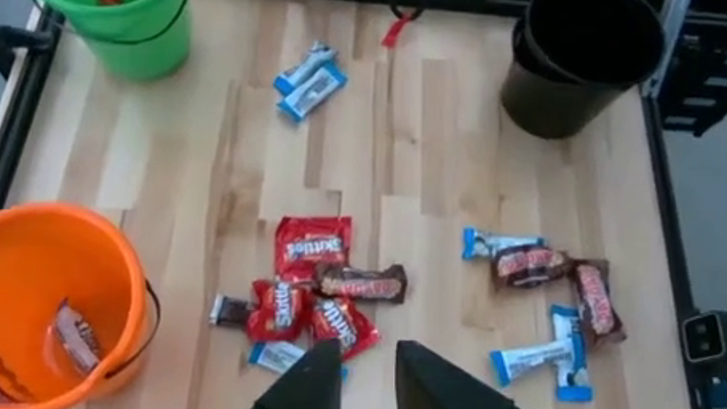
In which horizontal direction in the image must the red packet at (312,237) be moved to line up with the gripper? right
Does a forward move of 160 mm leave the gripper's fingertips short of the dark brown candy bar at (341,281)? yes
Will the fingertips go beyond the red packet at (312,237) if the gripper is pushed forward 600 mm? yes
